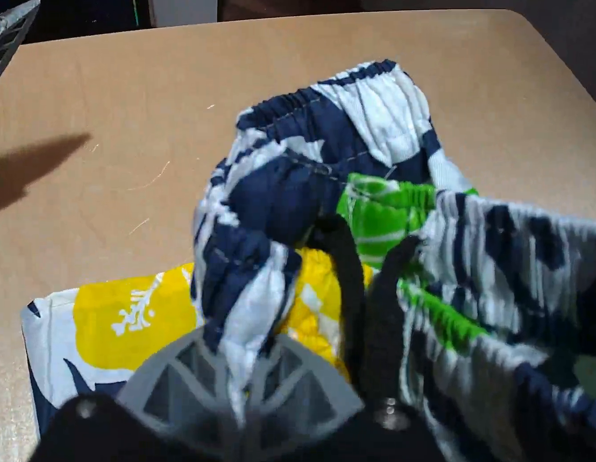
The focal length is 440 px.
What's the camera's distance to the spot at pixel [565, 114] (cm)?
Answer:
Roughly 37.2 cm.
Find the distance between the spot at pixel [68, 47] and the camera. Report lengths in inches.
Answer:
12.4 in from the camera.
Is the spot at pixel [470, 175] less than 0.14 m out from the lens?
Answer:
no
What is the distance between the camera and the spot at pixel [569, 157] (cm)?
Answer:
Close to 34.7 cm.
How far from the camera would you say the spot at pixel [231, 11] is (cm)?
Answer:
Somewhere near 150.3 cm.
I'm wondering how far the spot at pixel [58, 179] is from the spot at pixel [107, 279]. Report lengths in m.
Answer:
Looks like 0.080 m.
